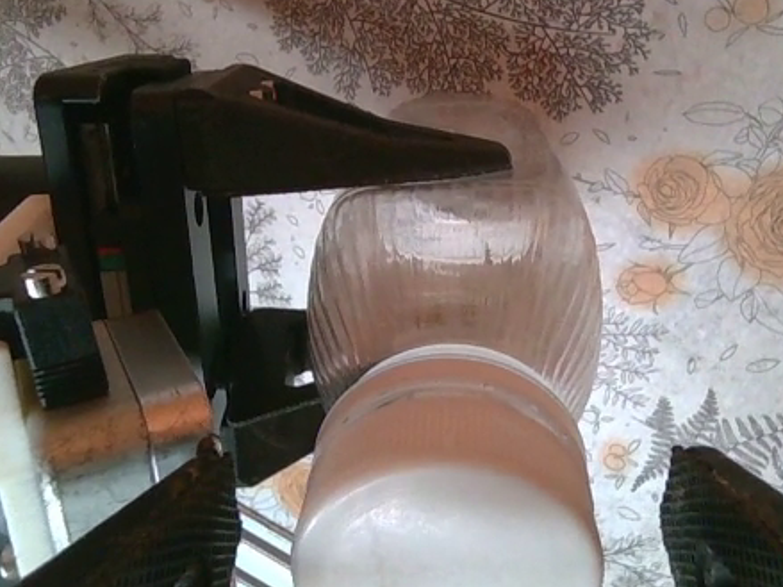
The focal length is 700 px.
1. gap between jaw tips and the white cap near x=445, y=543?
11 millimeters
